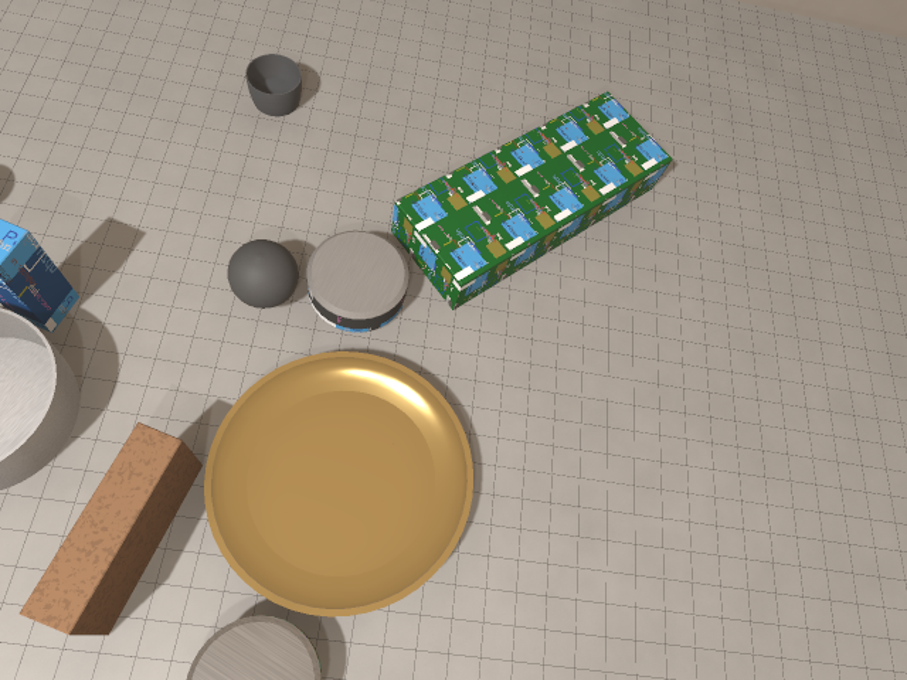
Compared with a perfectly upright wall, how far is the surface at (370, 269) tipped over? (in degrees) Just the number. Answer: 90
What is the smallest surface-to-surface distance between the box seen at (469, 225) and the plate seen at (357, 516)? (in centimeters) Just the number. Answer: 8
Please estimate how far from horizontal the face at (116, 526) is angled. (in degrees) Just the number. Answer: 0
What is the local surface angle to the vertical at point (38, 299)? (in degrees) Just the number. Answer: 0
